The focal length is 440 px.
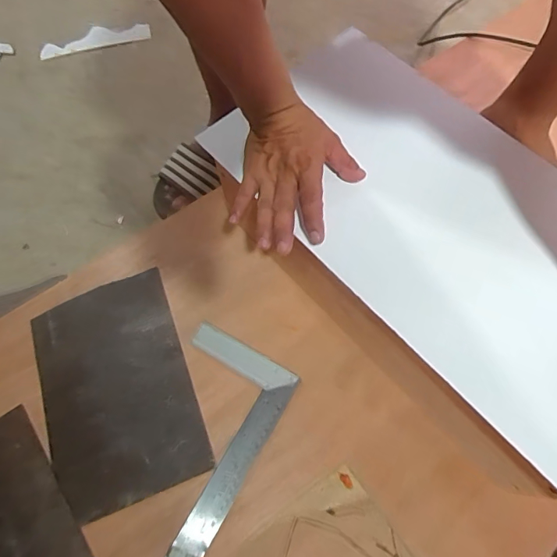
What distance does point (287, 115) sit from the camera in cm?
45.9

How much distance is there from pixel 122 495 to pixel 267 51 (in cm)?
53.4

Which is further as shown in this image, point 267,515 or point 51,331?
point 51,331

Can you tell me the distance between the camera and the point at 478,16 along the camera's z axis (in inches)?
39.98

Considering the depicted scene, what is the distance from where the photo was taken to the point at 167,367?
1.992 ft

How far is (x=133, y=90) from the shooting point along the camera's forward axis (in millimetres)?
958

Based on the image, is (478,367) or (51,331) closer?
(478,367)

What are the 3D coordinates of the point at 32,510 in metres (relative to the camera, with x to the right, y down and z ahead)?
(-0.308, 0.290, 0.549)

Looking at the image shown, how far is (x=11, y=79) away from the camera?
38.55 inches

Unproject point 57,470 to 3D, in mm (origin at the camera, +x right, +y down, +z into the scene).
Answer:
(-283, 246, 562)

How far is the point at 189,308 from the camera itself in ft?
2.079

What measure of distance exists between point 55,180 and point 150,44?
0.380 metres

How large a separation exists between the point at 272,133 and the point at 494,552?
538 millimetres

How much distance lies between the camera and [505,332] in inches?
17.31

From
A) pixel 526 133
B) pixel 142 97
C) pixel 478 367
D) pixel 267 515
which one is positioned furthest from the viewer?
pixel 142 97

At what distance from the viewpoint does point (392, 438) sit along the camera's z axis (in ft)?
1.864

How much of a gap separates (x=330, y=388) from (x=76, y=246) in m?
0.531

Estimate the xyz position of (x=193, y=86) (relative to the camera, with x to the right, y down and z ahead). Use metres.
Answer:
(-0.181, -0.411, 0.938)

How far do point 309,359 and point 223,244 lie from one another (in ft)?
0.715

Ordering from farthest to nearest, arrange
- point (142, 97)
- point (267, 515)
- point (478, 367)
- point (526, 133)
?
1. point (142, 97)
2. point (526, 133)
3. point (267, 515)
4. point (478, 367)

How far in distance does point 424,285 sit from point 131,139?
704 millimetres

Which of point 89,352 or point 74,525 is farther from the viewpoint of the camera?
point 89,352

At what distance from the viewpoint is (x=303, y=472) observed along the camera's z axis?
0.557 m
